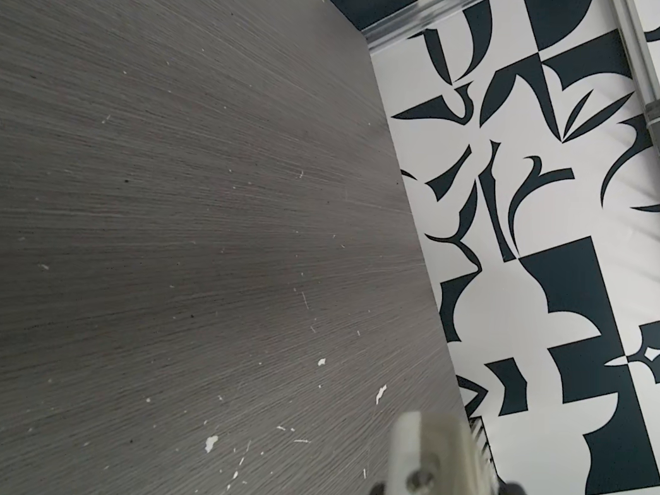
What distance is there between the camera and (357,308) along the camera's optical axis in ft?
1.654

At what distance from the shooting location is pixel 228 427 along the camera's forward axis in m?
0.312

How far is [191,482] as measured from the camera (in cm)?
27.9

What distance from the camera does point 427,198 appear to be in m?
0.816

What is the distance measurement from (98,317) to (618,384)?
2.414 feet

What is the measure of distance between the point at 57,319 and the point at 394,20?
2.518 feet

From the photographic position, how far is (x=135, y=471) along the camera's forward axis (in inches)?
10.15

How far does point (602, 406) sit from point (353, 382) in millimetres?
504

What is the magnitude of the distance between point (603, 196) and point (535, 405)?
14.80 inches

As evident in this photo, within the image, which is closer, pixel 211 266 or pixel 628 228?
pixel 211 266

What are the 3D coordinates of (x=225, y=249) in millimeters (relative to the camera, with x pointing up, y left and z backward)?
(-2, 75, -361)

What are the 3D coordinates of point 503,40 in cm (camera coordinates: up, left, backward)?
(35.8, -31.9, -74.3)

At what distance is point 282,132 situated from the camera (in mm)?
482

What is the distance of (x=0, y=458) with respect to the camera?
8.64 inches

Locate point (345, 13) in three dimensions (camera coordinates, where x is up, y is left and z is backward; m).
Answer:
(0.395, -0.037, -0.804)

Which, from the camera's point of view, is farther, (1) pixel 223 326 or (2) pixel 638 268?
(2) pixel 638 268

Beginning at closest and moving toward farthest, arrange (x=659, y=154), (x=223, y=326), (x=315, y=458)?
1. (x=223, y=326)
2. (x=315, y=458)
3. (x=659, y=154)

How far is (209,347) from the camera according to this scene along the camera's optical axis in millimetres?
320

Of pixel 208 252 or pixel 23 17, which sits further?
pixel 208 252

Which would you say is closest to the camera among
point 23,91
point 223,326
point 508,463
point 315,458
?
point 23,91

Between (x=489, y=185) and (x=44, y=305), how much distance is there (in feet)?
2.217

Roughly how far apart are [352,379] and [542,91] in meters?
0.589

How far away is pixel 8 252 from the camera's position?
248 millimetres
